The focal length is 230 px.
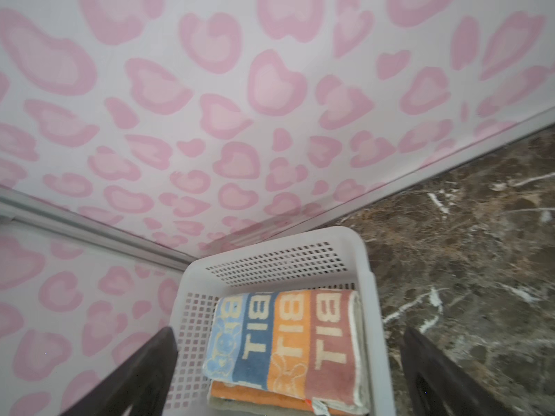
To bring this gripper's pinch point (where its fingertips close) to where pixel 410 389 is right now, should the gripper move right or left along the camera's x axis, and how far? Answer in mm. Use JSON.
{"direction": "right", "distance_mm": 48}

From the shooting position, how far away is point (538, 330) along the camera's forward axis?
234mm

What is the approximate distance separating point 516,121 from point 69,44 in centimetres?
55.1

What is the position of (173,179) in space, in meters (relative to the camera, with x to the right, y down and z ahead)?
(-0.161, -0.042, 0.371)

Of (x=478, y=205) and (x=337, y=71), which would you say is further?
(x=478, y=205)

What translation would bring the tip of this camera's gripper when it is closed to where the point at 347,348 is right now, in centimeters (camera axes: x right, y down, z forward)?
(8.4, 11.3, 19.2)

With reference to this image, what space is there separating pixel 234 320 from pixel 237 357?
0.05 metres

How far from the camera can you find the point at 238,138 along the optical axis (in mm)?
322

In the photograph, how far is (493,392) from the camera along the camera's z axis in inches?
9.29

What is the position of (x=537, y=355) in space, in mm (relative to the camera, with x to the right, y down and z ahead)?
(267, 141, 228)

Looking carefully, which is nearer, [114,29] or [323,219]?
[114,29]

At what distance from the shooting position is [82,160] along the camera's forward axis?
1.083 ft

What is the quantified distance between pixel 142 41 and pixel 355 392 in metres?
0.40

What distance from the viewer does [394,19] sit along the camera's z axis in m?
0.23

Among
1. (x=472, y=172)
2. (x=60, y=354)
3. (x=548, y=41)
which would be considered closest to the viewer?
(x=548, y=41)

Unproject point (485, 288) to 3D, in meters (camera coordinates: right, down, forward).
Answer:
(0.251, 0.091, 0.271)

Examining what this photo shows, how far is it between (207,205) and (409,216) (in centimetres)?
34.0

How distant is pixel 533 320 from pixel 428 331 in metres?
0.10

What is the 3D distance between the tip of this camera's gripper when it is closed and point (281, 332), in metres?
0.28

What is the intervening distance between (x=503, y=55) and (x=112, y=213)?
60.0 cm

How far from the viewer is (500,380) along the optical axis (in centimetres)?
23.6

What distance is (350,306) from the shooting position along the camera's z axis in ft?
0.97

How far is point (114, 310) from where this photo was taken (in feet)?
1.43

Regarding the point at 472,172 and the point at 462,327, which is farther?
the point at 472,172

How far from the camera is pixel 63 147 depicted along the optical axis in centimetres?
31.3

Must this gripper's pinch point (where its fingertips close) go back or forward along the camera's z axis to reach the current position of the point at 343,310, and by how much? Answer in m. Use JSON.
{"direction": "forward", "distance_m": 0.204}

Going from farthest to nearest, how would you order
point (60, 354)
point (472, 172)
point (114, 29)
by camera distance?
point (60, 354), point (472, 172), point (114, 29)
